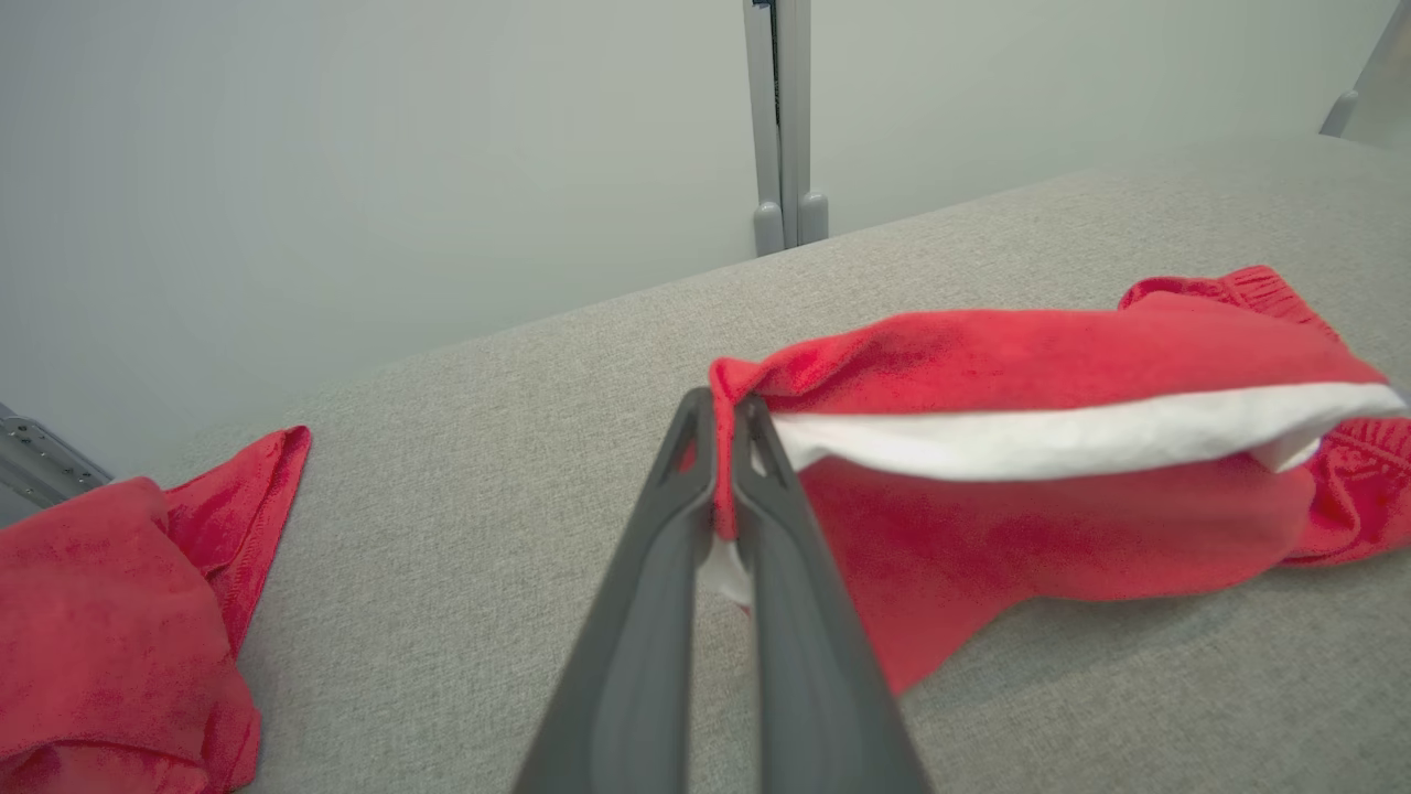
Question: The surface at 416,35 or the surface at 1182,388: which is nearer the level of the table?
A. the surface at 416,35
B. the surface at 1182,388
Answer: B.

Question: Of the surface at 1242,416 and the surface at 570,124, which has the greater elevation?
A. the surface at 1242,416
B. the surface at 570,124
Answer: A.

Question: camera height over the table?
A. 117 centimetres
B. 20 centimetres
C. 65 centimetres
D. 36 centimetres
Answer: B.

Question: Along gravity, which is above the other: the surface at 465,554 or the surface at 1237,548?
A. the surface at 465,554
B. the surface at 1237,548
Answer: B.

